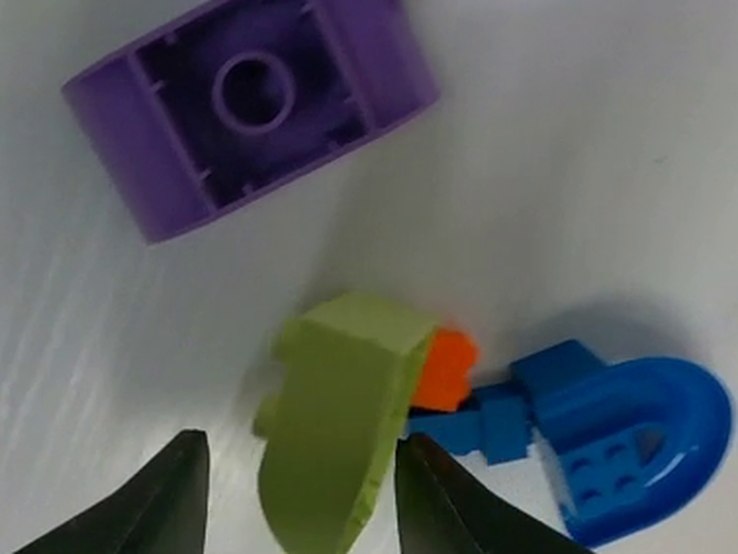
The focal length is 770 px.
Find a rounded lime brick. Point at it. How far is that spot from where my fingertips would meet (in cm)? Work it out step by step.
Where the fingertips would meet: pixel (299, 454), depth ≈ 14.9 cm
Rounded lime brick: pixel (339, 431), depth ≈ 13.3 cm
Ahead = object depth - fingertip depth = 13.3 - 14.9 = -1.6 cm
Right of the fingertips ≈ 0.7 cm
Down from the fingertips ≈ -0.6 cm
Distance = √(ahead² + right² + down²) = √((-1.6)² + 0.7² + (-0.6)²) = 1.8 cm
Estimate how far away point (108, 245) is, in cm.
15.4
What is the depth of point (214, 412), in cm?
16.7
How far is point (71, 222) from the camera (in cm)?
15.2
